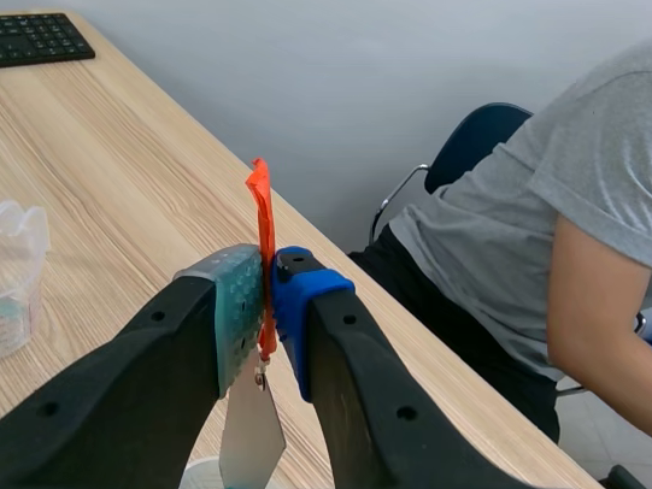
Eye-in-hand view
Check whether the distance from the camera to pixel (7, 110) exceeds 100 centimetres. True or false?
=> False.
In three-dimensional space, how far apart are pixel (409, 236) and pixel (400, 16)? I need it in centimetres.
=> 38.6
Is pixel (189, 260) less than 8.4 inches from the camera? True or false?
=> False.
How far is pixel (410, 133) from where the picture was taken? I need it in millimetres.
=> 996
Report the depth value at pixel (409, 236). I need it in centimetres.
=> 83.0
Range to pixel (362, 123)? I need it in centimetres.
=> 97.7
